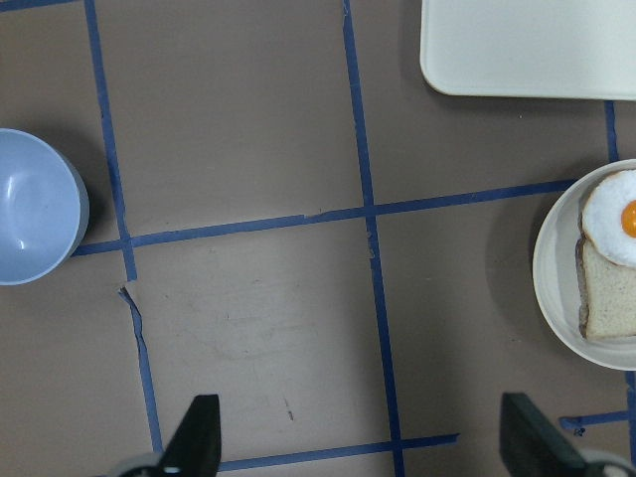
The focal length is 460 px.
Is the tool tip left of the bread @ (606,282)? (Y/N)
Y.
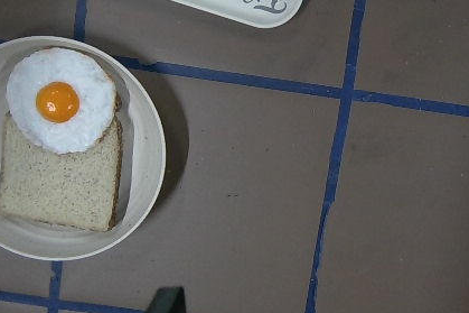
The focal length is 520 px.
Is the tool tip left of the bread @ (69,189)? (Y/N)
N.
